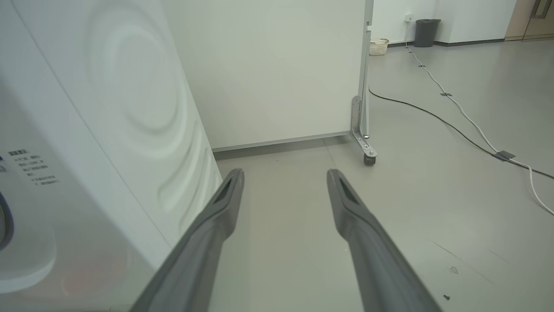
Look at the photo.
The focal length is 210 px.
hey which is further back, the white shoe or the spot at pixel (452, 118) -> White shoe not visible
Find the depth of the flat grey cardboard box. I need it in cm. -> Not in view
